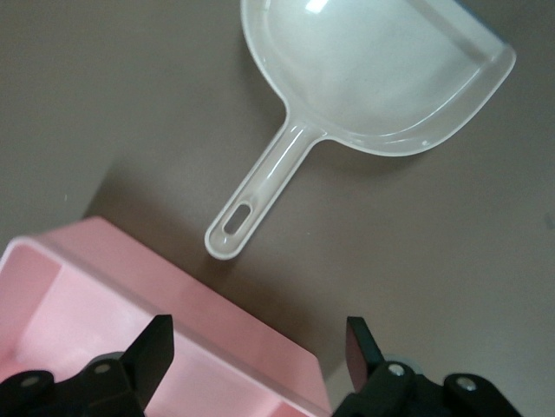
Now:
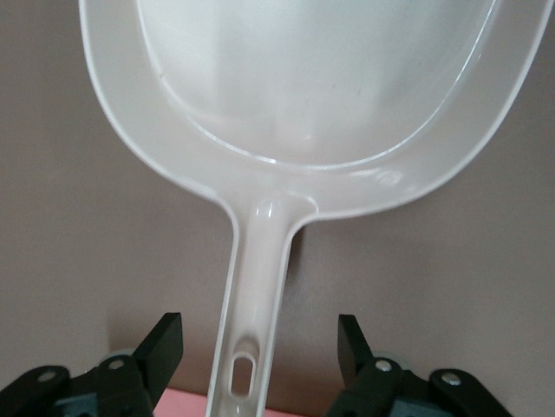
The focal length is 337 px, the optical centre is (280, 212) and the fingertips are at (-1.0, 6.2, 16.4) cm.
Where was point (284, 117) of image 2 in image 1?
[328, 81]
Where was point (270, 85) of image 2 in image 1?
[329, 58]
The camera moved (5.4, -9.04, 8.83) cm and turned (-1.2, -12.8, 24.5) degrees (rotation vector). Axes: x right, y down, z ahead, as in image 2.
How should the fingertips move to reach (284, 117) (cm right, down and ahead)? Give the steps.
Match in image 1: (328, 81)
Lens distortion: small
With the camera's turn undone = (328, 81) rotated by (1.2, 12.8, -24.5) degrees = (342, 43)
Shift in y = 43 − 117 = -74 px
Pixels from centre = 43 − 212 = -169 px
Depth = (focal length × move down − pixels from centre × move ahead) / shift = (337 × (-9.04) − (-169) × 8.83) / (-74) = (-3046.48 − (-1492.27)) / (-74) = -1554.21 / (-74) = 21.0 cm
Right of the camera = (x − centre x) × depth / focal length = (284 − 280) × 21.0 / 337 = 0.2 cm
Down from the camera = (y − centre y) × depth / focal length = (117 − 212) × 21.0 / 337 = -5.9 cm
From the fingertips = (right, down, depth) − fingertips = (0.2, -5.9, 21.0) − (-1.0, 6.2, 16.4) = (1.2, -12.1, 4.6) cm
Is that point where the fingertips would close? no
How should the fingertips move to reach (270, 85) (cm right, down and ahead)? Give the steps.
Match in image 1: (329, 58)
Lens distortion: small
With the camera's turn undone = (329, 58) rotated by (1.2, 12.8, -24.5) degrees = (333, 21)
Shift in y = 21 − 85 = -64 px
Pixels from centre = 21 − 212 = -191 px
Depth = (focal length × move down − pixels from centre × move ahead) / shift = (337 × (-9.04) − (-191) × 8.83) / (-64) = (-3046.48 − (-1686.53)) / (-64) = -1359.95 / (-64) = 21.2 cm
Right of the camera = (x − centre x) × depth / focal length = (270 − 280) × 21.2 / 337 = -0.6 cm
Down from the camera = (y − centre y) × depth / focal length = (85 − 212) × 21.2 / 337 = -8.0 cm
From the fingertips = (right, down, depth) − fingertips = (-0.6, -8.0, 21.2) − (-1.0, 6.2, 16.4) = (0.4, -14.2, 4.8) cm
Is that point where the fingertips would close? no
